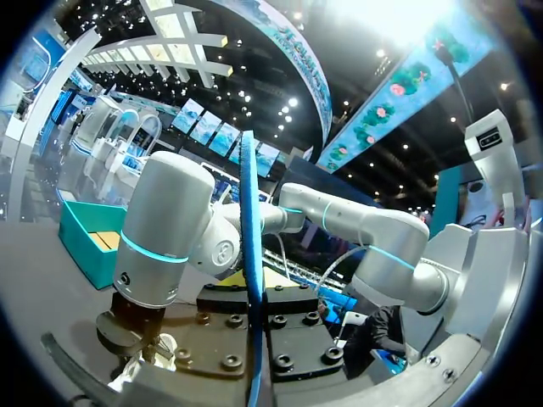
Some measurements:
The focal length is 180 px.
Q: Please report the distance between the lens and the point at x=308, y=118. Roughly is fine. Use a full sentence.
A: The z-distance from the camera to the point at x=308, y=118 is 497 centimeters.
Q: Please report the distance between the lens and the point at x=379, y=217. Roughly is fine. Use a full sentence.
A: The z-distance from the camera to the point at x=379, y=217 is 30 centimeters.
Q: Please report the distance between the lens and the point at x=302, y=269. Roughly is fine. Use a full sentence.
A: The z-distance from the camera to the point at x=302, y=269 is 232 centimeters.
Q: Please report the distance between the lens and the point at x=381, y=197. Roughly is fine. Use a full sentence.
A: The z-distance from the camera to the point at x=381, y=197 is 578 centimeters.
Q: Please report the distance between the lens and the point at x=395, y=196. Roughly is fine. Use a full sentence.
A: The z-distance from the camera to the point at x=395, y=196 is 561 centimeters.
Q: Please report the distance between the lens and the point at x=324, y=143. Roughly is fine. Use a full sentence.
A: The z-distance from the camera to the point at x=324, y=143 is 533 centimeters.
